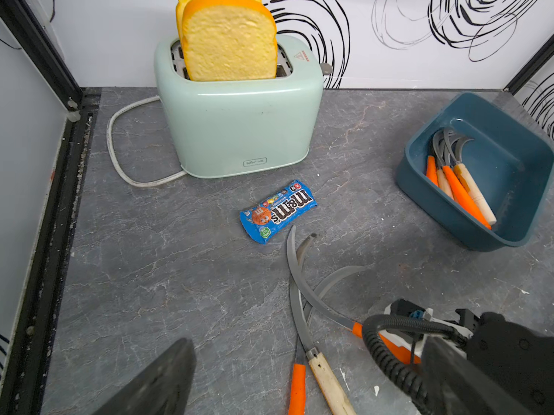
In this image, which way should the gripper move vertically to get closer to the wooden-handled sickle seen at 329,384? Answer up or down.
down
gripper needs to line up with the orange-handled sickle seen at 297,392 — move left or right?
left
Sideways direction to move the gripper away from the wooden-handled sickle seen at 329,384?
left
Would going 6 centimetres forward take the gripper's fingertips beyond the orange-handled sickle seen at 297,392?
No
